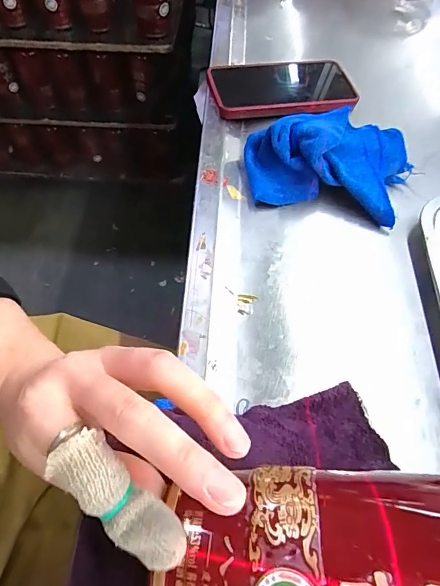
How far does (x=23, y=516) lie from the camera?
0.325 metres

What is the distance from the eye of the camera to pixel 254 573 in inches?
6.15

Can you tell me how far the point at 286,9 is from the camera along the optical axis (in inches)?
32.82

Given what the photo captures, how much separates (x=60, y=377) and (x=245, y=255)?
21.3 cm

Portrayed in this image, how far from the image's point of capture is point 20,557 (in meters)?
0.338

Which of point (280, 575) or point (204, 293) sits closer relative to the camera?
point (280, 575)

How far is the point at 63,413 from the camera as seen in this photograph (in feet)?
0.564

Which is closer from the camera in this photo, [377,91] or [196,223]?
[196,223]

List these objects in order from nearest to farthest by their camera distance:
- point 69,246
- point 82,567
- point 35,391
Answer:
point 35,391, point 82,567, point 69,246

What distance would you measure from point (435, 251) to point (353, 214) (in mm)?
80

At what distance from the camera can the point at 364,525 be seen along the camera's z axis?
16.1cm

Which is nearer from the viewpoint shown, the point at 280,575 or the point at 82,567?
the point at 280,575

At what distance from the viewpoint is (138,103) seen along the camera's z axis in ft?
3.211

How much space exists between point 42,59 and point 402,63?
0.828 metres

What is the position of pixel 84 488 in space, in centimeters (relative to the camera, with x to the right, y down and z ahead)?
(-5.4, 7.6, 15.7)

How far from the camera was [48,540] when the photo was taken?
1.183 ft

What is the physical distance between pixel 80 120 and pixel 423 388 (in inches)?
40.15

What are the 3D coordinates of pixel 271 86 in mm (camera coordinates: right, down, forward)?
(64, -265, 494)

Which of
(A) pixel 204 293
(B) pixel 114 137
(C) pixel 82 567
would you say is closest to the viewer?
(C) pixel 82 567

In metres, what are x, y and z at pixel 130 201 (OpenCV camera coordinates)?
(-0.280, -0.286, 1.193)

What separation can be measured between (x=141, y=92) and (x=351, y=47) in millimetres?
493

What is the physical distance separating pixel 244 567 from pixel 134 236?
3.714 feet

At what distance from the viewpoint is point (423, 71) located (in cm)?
84.8
